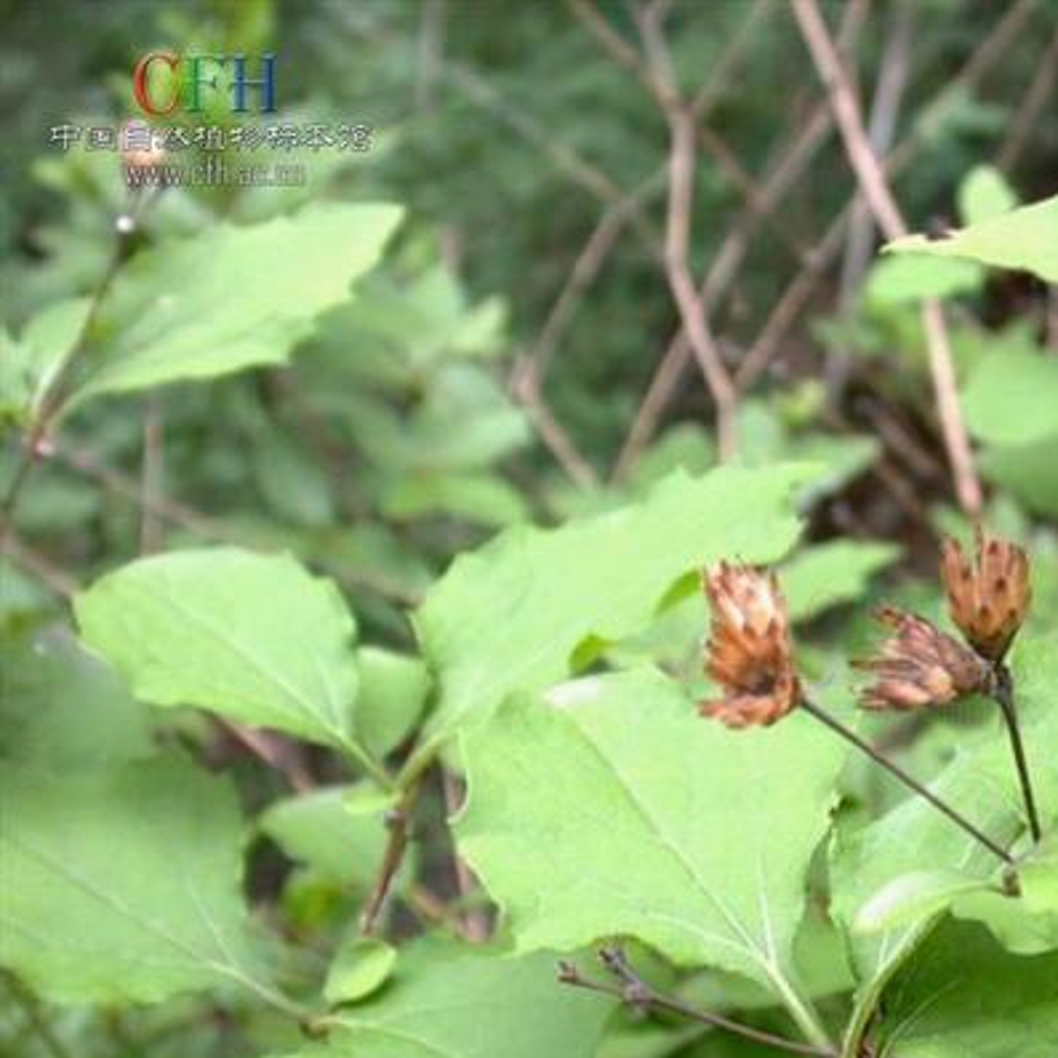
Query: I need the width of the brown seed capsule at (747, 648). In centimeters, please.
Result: 0.9 cm
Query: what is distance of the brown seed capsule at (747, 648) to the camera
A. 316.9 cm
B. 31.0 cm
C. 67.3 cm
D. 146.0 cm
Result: B
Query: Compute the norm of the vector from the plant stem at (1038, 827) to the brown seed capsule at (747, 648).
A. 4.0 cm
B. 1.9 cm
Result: A
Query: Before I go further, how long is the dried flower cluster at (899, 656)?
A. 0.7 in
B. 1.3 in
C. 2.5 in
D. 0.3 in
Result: B
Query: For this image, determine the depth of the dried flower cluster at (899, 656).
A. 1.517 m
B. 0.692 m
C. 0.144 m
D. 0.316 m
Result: D
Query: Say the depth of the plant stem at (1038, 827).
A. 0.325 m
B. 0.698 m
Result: A
